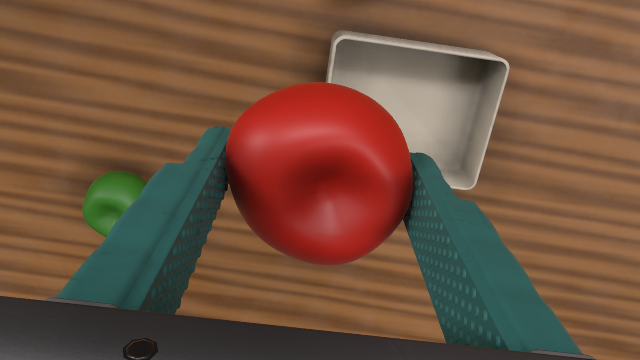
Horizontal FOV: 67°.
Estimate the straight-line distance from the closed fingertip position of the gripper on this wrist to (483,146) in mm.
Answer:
302

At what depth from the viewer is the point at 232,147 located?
171 millimetres

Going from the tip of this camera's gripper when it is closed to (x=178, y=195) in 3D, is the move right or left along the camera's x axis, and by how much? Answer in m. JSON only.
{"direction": "left", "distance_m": 0.039}

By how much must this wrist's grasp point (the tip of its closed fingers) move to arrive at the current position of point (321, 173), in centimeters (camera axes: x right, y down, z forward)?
(0.1, 0.4, -3.2)

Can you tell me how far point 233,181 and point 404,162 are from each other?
6.3cm

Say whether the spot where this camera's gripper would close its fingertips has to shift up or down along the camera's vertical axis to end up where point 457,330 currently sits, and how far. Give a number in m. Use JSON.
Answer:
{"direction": "down", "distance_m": 0.044}

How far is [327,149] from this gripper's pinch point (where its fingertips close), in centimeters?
4.2

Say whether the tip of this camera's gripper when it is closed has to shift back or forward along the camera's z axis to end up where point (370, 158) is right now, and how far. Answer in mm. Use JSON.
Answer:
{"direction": "back", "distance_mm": 38}

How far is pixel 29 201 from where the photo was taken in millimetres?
538

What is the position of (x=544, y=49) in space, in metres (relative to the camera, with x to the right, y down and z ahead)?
(0.221, -0.128, 0.476)

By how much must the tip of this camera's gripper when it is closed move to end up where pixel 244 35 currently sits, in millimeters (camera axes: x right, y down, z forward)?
(-72, -134, 261)

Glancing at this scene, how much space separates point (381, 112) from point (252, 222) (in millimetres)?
64

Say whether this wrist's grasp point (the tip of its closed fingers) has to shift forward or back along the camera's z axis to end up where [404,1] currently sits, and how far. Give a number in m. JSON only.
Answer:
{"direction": "forward", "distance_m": 0.250}

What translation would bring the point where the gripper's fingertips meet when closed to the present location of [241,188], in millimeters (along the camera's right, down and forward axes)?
(-27, 9, -35)

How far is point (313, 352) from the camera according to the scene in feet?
0.24

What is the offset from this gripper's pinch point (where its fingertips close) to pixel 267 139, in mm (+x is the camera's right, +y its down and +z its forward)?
(-17, -8, -44)

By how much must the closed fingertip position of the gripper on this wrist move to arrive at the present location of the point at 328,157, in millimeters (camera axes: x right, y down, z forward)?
(4, -2, -39)

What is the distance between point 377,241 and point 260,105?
2.63 inches

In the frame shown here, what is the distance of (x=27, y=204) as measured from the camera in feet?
1.77

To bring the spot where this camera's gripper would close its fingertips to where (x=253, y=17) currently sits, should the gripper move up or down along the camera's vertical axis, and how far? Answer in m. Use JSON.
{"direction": "up", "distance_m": 0.149}
